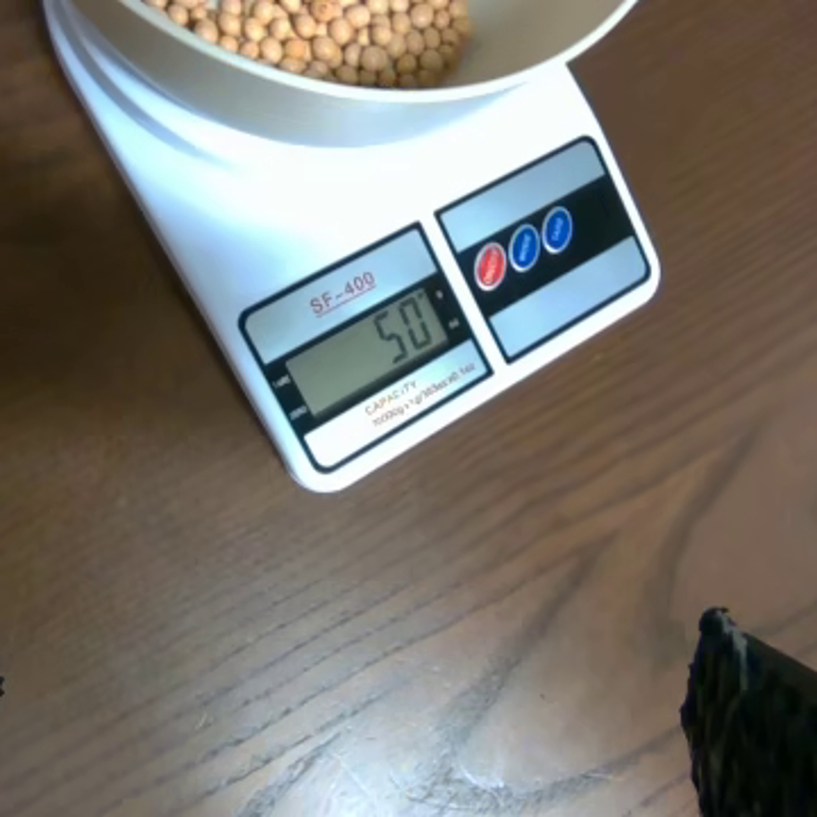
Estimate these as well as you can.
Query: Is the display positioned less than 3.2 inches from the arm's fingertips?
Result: No.
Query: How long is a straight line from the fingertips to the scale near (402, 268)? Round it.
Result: About 6 inches.
